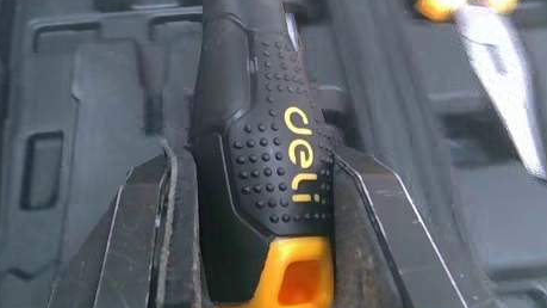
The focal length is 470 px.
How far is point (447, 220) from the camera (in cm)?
13.7
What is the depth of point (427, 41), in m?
0.166
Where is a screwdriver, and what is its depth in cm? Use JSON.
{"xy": [260, 143], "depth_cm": 8.2}
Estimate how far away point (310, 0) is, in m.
0.186
